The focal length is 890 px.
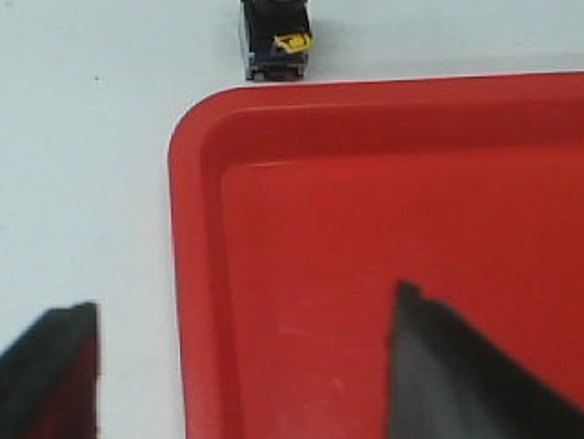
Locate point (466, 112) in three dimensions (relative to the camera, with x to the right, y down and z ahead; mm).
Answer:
(80, -50, 413)

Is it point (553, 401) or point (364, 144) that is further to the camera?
point (364, 144)

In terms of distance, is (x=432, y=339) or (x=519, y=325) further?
(x=519, y=325)

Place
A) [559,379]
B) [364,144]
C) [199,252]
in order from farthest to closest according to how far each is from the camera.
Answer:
[364,144] → [559,379] → [199,252]

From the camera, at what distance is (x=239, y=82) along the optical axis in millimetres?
438

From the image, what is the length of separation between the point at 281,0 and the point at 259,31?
27 millimetres

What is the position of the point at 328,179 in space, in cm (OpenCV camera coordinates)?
(1.7, -1.9, 41.7)

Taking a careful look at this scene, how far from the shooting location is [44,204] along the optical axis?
0.398 metres

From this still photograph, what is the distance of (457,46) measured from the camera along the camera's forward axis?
0.462m

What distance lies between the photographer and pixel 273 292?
39.1cm

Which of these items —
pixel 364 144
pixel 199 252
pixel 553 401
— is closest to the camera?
pixel 553 401

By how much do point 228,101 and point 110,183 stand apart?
0.067 m

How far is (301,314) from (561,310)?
0.376ft

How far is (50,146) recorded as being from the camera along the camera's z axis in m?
0.411

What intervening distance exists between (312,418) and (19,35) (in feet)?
0.768

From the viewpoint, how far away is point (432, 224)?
414 mm

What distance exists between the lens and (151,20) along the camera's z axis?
44.9 cm

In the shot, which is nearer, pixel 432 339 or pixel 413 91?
pixel 432 339

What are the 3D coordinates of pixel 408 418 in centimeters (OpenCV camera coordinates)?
(1.4, 2.4, 11.2)

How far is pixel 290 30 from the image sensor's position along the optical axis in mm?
407

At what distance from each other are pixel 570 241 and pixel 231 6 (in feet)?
0.665

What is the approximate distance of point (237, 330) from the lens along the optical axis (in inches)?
15.00

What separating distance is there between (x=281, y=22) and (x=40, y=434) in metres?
0.335
